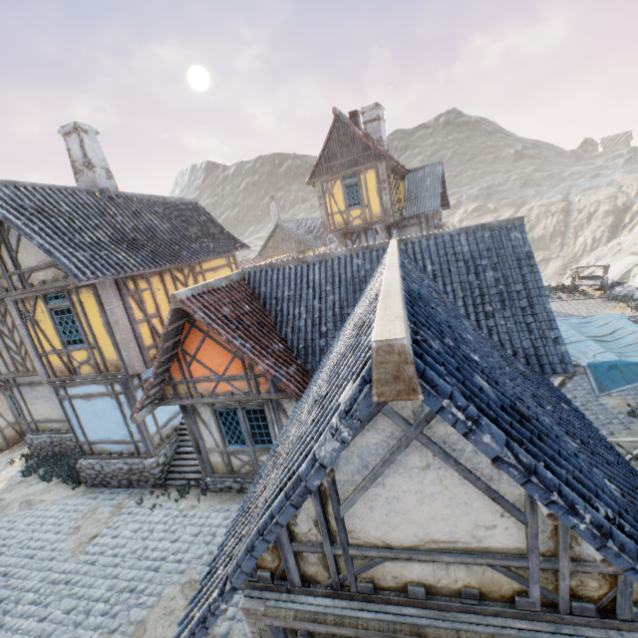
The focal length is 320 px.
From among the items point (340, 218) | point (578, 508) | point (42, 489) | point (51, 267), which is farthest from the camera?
point (340, 218)

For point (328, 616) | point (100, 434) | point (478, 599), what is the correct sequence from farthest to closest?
point (100, 434) → point (328, 616) → point (478, 599)

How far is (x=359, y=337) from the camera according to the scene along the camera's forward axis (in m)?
2.74

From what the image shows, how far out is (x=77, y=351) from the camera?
33.1 ft

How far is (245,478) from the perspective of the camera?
9664 mm

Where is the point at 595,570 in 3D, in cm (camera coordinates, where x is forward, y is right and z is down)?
(254, 220, 200)

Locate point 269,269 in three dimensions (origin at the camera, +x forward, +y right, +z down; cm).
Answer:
(964, -149, -149)

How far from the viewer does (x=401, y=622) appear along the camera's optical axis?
9.82ft

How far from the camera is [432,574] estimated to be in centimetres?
296

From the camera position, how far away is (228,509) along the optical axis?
9156 mm

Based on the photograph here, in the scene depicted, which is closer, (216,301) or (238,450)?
(216,301)

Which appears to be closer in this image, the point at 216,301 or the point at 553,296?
the point at 216,301

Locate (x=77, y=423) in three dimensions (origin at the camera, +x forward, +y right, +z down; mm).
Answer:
(10961, -8306, 3579)

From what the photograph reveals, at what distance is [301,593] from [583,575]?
259 centimetres

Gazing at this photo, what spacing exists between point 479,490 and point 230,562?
82.9 inches

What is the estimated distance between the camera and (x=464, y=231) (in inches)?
322

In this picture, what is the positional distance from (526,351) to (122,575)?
10837 millimetres

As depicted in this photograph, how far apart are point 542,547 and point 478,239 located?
701cm

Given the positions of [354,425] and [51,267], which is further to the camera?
[51,267]

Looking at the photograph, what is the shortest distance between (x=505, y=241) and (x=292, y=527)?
25.6 ft

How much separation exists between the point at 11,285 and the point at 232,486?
30.1 ft

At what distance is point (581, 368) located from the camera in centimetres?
722

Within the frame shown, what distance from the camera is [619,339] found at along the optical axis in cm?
812
